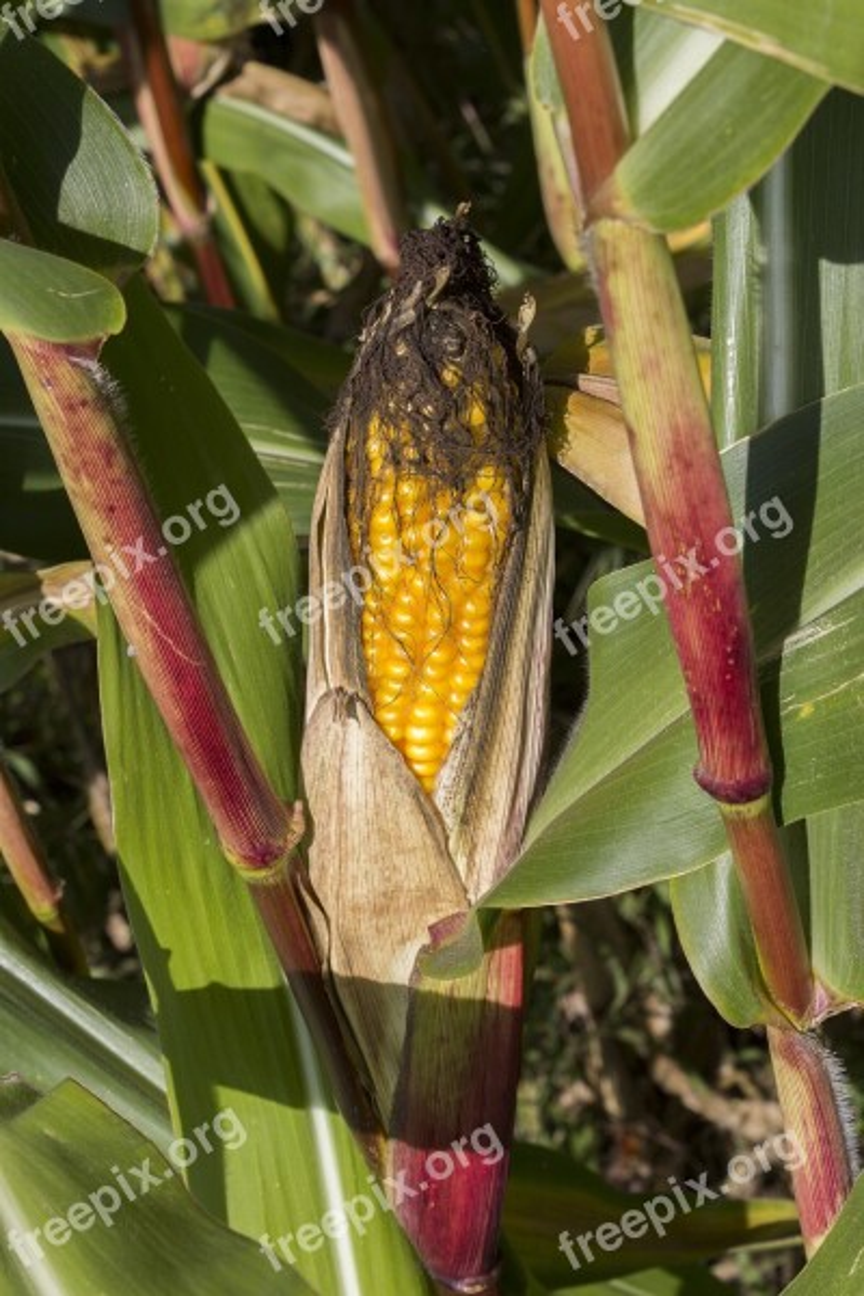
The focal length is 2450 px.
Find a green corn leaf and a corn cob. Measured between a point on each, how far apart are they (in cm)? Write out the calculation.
Green corn leaf: pixel (186, 865), depth ~ 65.3 cm
Corn cob: pixel (433, 726), depth ~ 60.7 cm
Gap across the image ~ 7.6 cm
Depth gap = 65.3 - 60.7 = 4.6 cm
Total distance = sqrt(gap across the image**2 + depth gap**2) = sqrt(7.6**2 + 4.6**2) = 8.9 cm
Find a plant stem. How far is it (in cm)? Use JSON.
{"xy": [815, 1128], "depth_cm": 60.2}
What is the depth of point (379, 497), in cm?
59.3
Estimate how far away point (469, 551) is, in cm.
59.0
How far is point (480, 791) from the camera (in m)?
0.604
